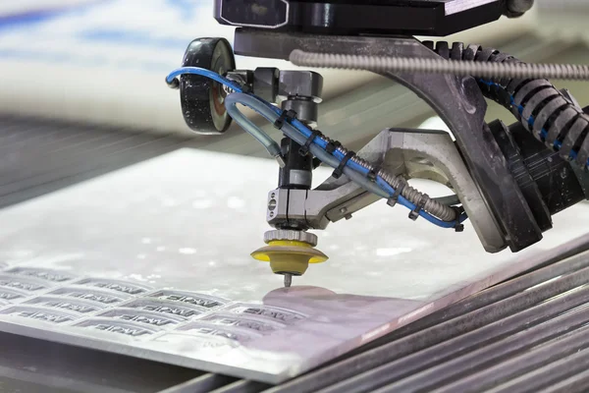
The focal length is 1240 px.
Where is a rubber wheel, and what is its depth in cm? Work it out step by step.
Location: (205, 88)
Endpoints: (203, 133), (209, 38)
Size in pixels = sqrt((209 - 203)^2 + (133 - 38)^2) = 95 px
Actual size: about 9.3 cm
Depth = focal length * actual size / size in pixels = 1240 * 9.3 / 95 = 121.4 cm
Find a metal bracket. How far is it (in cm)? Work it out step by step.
Location: (398, 162)
Endpoints: (270, 197), (470, 176)
Size in pixels = sqrt((470 - 270)^2 + (197 - 176)^2) = 201 px
Actual size: about 19.5 cm
Depth = focal length * actual size / size in pixels = 1240 * 19.5 / 201 = 120.3 cm
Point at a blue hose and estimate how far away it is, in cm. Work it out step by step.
Location: (304, 135)
Endpoints: (175, 70), (455, 226)
Size in pixels = sqrt((455 - 175)^2 + (226 - 70)^2) = 321 px
Actual size: about 30.8 cm
Depth = focal length * actual size / size in pixels = 1240 * 30.8 / 321 = 119.0 cm
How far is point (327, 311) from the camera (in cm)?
121.9
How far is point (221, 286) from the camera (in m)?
1.324
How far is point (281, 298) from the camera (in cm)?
126.8
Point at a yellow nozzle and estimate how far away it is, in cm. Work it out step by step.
Location: (289, 256)
Endpoints: (251, 254), (327, 258)
Size in pixels = sqrt((327 - 251)^2 + (258 - 254)^2) = 76 px
Actual size: about 7.4 cm
Depth = focal length * actual size / size in pixels = 1240 * 7.4 / 76 = 120.7 cm
